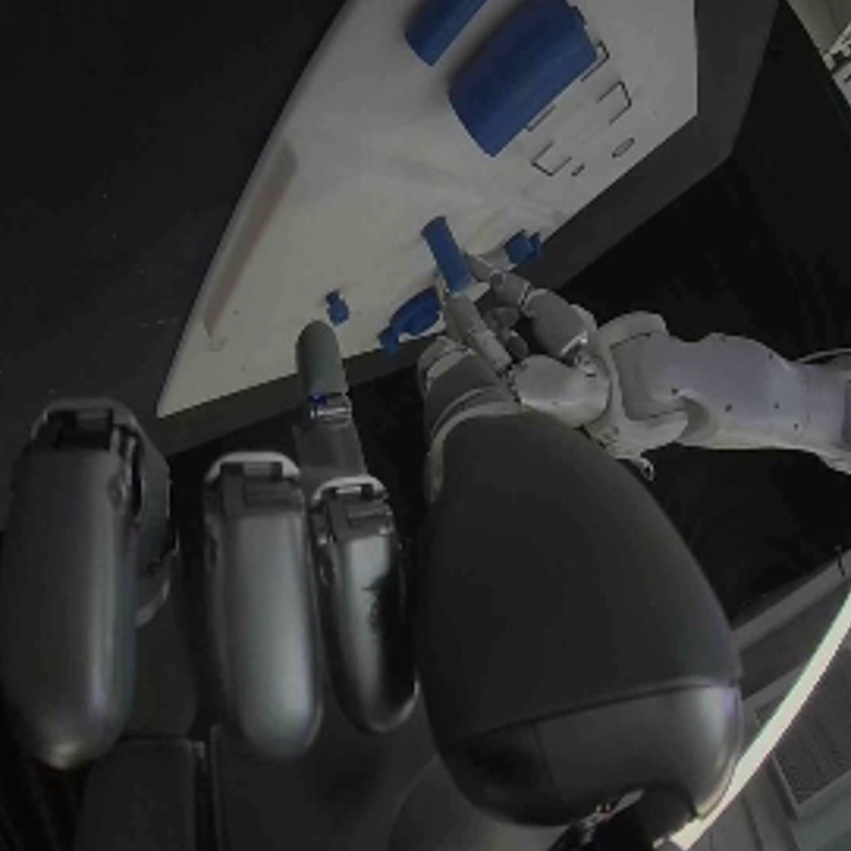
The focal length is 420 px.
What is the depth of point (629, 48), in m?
0.183
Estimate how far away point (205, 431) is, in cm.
37.2
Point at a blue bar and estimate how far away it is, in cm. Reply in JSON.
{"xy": [544, 48], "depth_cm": 13.1}
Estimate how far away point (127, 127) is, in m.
0.102
